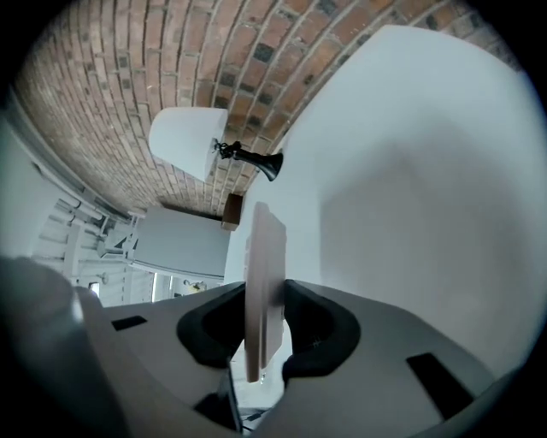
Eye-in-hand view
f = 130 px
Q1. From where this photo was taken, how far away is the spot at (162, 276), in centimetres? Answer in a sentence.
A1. From the viewpoint of this photo, the spot at (162, 276) is 344.0 centimetres away.

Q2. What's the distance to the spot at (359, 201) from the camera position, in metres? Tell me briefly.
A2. The spot at (359, 201) sits 0.143 metres from the camera.

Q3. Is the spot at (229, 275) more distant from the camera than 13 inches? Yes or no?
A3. Yes.

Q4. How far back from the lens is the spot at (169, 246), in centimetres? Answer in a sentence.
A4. The camera sees the spot at (169, 246) at a depth of 86.8 centimetres.

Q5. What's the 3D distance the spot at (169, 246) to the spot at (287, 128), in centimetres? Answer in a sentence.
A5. In the real scene, the spot at (169, 246) and the spot at (287, 128) are separated by 113.9 centimetres, point to point.

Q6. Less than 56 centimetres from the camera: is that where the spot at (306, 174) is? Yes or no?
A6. Yes.

